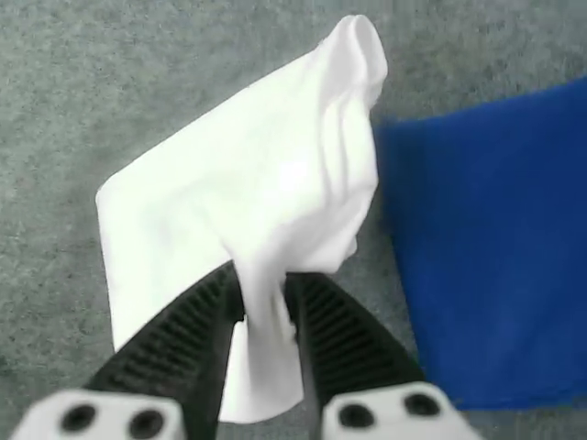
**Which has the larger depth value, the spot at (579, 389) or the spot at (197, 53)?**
The spot at (197, 53).

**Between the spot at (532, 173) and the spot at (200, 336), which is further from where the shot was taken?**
The spot at (532, 173).

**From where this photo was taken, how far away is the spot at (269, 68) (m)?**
0.239m.

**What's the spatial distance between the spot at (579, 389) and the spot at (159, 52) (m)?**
0.273m.

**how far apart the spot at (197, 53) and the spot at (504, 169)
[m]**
0.179m.

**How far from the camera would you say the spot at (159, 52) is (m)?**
0.244m.

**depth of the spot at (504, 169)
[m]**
0.209m.

